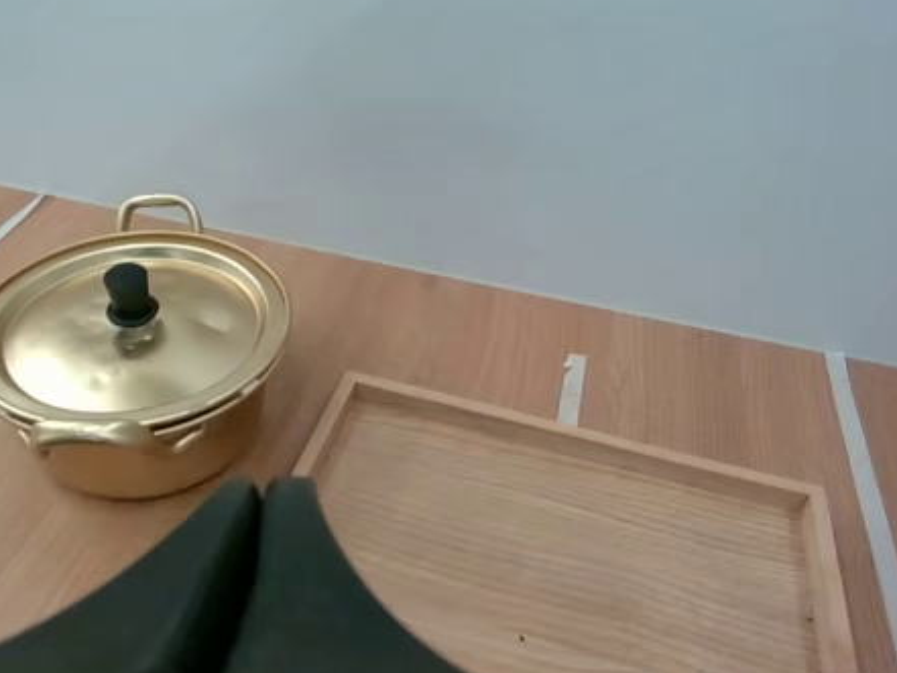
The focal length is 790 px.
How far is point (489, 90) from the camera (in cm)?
50.9
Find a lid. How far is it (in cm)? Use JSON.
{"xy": [49, 336], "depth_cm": 38.4}
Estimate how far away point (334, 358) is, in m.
0.484
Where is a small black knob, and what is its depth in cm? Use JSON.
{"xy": [129, 293], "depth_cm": 38.7}
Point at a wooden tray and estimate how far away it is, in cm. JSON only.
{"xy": [574, 549], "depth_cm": 37.2}
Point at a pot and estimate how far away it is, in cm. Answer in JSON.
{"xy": [135, 454], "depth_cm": 36.4}
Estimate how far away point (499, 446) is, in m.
0.421
